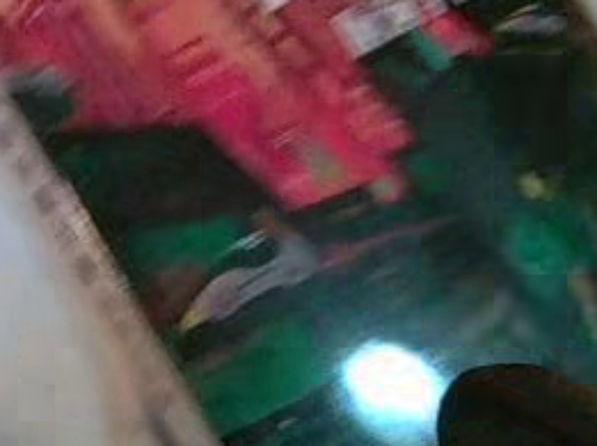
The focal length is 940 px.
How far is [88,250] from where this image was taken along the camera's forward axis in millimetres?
131

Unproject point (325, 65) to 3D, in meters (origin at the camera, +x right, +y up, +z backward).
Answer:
(0.004, 0.027, -0.168)

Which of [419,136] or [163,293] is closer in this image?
[163,293]

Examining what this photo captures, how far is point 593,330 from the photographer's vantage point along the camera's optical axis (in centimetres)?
18.4

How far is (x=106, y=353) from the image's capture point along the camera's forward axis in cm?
13.3

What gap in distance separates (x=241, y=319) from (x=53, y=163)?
3.6 centimetres

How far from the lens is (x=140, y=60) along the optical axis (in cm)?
14.4

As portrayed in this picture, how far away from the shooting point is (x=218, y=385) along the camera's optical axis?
133 mm

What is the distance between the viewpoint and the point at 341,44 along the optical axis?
0.17m

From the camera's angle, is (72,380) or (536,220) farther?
(536,220)

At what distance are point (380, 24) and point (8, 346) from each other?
0.10 meters

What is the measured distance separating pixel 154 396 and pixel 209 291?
18mm

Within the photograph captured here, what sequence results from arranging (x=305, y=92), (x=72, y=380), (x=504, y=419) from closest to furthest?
1. (x=504, y=419)
2. (x=72, y=380)
3. (x=305, y=92)

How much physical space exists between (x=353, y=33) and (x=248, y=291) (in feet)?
0.19

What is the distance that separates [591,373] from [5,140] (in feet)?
0.38

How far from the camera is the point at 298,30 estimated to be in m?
0.17

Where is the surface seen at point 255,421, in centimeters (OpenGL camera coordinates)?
(-0.6, -2.9, -13.5)

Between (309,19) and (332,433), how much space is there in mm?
74

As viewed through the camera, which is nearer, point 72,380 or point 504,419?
point 504,419

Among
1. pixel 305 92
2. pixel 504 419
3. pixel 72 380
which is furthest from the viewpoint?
pixel 305 92

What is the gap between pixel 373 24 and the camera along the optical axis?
0.18 m

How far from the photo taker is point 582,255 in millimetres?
191

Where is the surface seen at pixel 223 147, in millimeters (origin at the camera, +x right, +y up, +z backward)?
(-12, 12, -148)
